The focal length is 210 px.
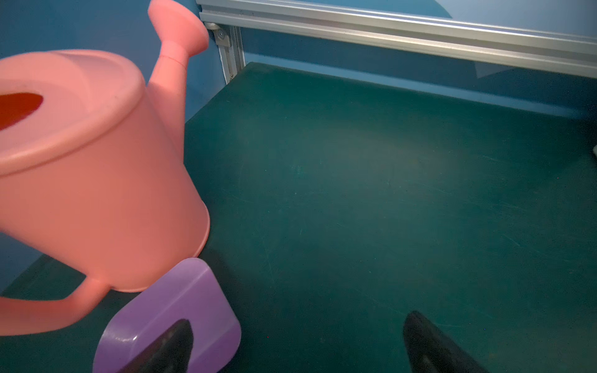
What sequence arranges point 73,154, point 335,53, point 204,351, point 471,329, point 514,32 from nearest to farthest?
1. point 73,154
2. point 204,351
3. point 471,329
4. point 514,32
5. point 335,53

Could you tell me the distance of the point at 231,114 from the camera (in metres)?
0.287

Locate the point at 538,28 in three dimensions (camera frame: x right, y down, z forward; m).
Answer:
(0.298, -0.198, 0.257)

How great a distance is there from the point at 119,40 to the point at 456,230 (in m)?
0.389

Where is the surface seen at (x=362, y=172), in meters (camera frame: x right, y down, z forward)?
(0.074, -0.029, 0.229)

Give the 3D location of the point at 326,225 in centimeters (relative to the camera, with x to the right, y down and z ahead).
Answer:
(2.9, 2.1, 19.1)

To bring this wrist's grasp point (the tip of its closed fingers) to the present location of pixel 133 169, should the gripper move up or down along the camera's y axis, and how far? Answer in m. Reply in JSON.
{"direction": "up", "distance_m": 0.065}

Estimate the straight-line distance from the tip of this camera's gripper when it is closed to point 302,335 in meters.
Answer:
0.059

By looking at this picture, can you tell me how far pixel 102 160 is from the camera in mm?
86

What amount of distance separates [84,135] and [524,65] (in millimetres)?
411

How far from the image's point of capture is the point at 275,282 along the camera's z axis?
16.1cm

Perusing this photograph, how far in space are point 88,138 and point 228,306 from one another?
108 millimetres

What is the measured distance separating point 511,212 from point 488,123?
0.147 metres

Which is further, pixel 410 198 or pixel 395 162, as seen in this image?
pixel 395 162

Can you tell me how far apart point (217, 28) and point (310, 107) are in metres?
0.188

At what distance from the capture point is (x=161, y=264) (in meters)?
0.143

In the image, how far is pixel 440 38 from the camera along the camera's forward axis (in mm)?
262

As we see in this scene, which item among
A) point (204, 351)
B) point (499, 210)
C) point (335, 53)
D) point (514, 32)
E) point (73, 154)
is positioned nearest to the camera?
point (73, 154)

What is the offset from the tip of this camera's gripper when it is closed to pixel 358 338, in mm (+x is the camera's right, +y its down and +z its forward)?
(44, 36, 48)

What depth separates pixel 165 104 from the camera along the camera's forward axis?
0.143m

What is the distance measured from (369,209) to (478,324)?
10.9 centimetres

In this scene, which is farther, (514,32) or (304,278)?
(514,32)

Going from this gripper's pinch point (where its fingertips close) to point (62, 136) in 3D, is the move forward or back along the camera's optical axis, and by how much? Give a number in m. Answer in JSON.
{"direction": "back", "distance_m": 0.019}

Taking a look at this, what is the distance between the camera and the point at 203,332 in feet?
0.411

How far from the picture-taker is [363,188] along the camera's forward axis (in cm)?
21.6

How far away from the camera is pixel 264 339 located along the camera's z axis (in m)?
0.140

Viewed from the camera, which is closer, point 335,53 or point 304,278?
point 304,278
